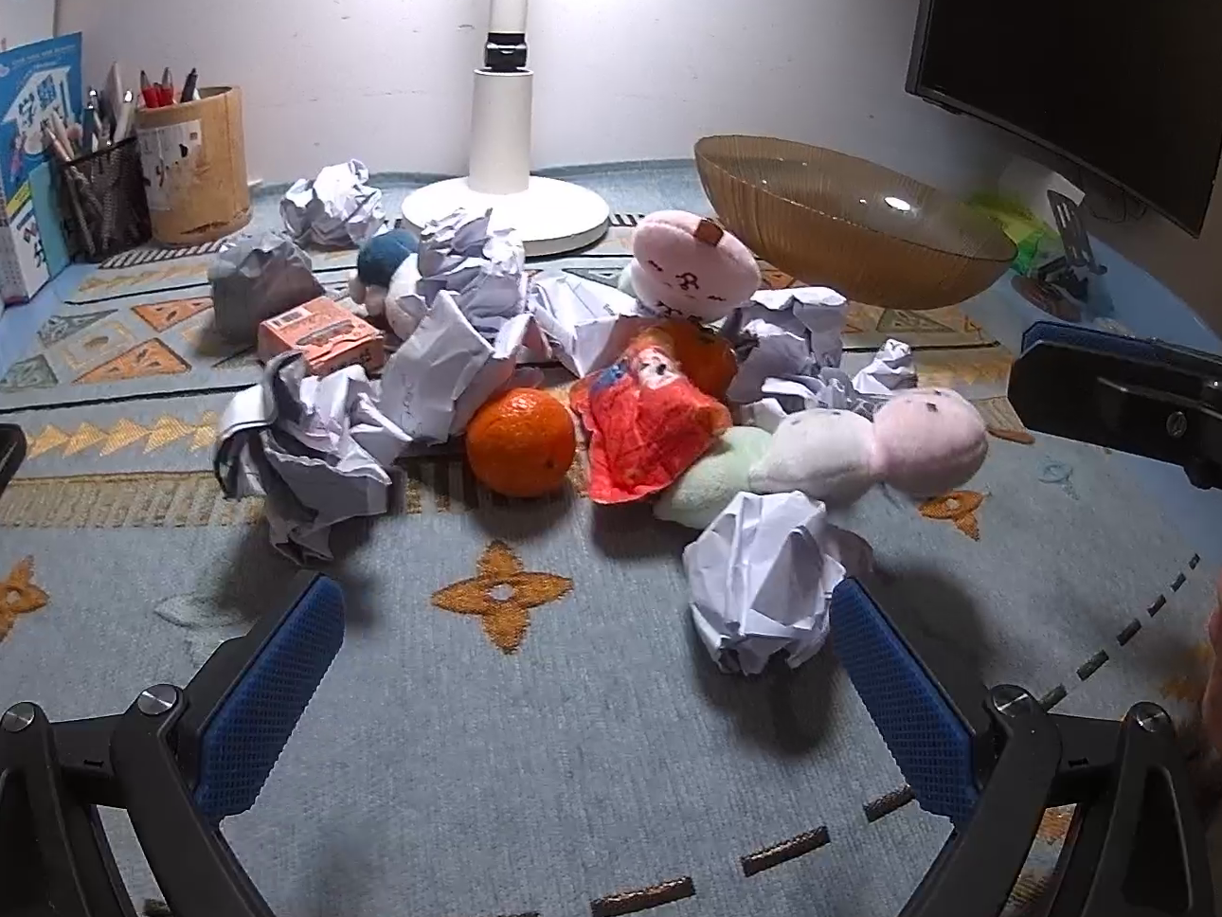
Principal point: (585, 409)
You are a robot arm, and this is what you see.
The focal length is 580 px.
> camera frame is x forward, y right, z up. where is the pink plush toy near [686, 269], in inches?
(8.7, 1.6, 2.1)
> In the camera's frame, with x forward, y right, z up, what is the (x, y, z) position of the red packet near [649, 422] in inches?
(7.8, 0.9, -0.2)
